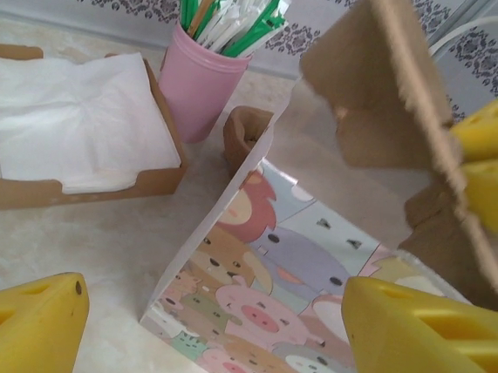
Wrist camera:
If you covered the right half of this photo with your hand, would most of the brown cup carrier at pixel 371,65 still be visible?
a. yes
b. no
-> b
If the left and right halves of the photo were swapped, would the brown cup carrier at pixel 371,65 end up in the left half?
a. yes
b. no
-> a
